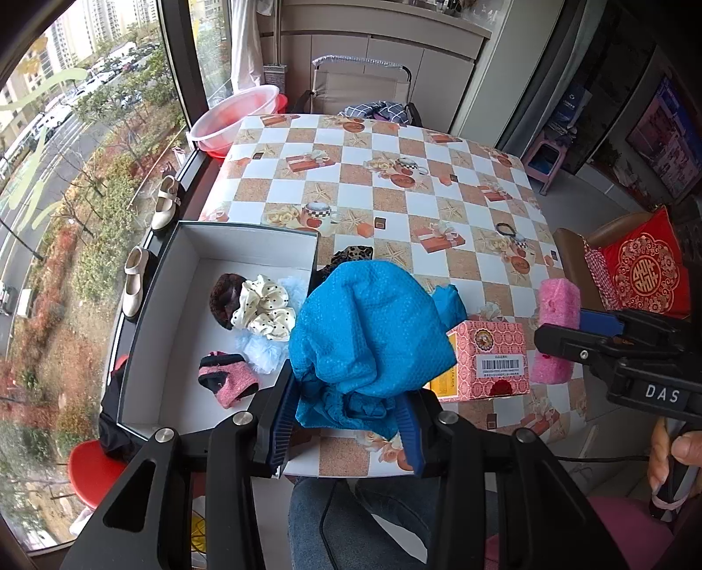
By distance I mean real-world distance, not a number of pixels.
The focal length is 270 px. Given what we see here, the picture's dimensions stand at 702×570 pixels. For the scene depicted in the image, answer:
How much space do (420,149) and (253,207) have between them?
1.332 ft

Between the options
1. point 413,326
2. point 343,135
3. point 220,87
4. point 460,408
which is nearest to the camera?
point 413,326

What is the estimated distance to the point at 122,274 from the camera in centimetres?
131.7

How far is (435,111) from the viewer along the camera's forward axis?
1.23 m

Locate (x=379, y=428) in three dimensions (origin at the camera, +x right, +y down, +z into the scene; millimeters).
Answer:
(16, 59, 113)

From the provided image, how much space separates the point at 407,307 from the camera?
91 mm

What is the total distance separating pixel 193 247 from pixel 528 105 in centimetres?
164.2

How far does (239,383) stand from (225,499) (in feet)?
0.88

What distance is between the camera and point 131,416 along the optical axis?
22.6cm

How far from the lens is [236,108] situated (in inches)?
35.40

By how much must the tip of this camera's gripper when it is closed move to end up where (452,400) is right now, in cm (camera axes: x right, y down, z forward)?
(10.8, 6.6, 11.0)

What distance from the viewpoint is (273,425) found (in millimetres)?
76

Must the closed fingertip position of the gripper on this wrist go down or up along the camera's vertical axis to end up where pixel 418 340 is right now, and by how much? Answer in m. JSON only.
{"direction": "up", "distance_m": 0.021}

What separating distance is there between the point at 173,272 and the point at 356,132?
49.8 cm

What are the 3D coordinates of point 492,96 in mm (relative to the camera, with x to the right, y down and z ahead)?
(775, -1058, 945)

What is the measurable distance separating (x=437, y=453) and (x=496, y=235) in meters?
0.53

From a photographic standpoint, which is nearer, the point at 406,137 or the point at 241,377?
the point at 241,377

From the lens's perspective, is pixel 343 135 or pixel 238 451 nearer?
pixel 238 451

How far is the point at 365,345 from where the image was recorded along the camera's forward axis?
0.289 feet

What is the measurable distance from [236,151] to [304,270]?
35.1cm

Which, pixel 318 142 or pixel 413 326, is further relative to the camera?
pixel 318 142

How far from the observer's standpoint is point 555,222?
51.06 inches

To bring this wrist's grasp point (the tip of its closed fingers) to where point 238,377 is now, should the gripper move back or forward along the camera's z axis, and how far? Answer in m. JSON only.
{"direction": "forward", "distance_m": 0.164}

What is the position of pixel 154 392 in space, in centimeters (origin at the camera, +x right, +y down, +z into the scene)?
(-25.8, 12.7, 28.4)

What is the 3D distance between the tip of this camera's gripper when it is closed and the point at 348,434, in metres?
0.23

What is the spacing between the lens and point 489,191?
52.5 cm

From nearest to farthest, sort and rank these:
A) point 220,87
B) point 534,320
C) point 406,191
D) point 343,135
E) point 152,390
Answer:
point 152,390 → point 534,320 → point 406,191 → point 343,135 → point 220,87
